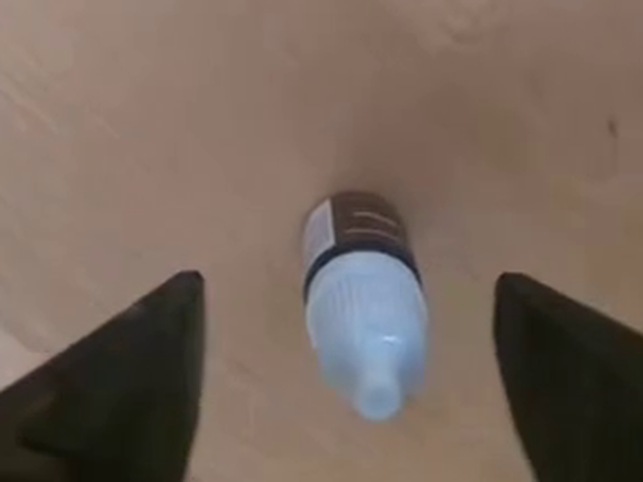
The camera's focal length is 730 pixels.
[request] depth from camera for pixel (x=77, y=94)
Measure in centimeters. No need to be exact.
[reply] 12cm
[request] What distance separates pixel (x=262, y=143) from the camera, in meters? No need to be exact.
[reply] 0.13m
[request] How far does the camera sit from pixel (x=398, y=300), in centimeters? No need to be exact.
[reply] 10cm
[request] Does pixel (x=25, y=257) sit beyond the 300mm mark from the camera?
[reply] nope
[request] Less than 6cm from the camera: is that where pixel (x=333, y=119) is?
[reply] nope
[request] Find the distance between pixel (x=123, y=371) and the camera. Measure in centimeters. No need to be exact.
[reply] 7cm
